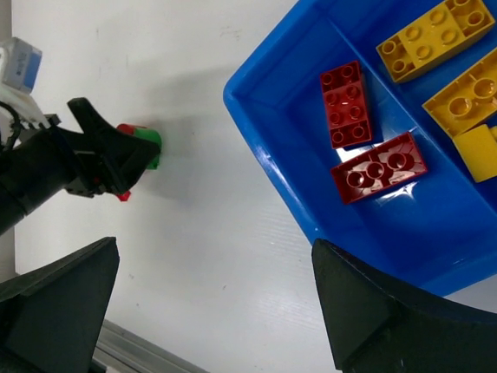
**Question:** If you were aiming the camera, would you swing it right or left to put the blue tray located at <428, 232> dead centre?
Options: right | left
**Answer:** right

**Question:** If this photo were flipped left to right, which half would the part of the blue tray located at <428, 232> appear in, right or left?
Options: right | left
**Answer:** left

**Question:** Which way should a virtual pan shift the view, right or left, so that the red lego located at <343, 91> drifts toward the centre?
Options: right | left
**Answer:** right

